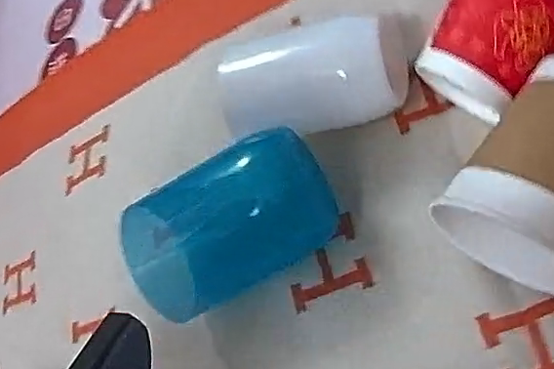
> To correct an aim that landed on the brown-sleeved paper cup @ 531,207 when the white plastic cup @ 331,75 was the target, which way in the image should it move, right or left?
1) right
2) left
2)
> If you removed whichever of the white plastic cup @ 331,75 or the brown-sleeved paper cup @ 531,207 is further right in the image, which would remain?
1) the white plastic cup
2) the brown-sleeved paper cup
1)
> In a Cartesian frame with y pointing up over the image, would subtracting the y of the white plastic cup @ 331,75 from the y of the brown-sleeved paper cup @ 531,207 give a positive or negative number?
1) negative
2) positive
1)
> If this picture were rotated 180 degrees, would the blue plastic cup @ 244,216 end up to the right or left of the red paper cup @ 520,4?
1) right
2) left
1)
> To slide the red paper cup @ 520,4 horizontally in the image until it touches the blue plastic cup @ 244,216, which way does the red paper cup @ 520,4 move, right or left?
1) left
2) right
1)
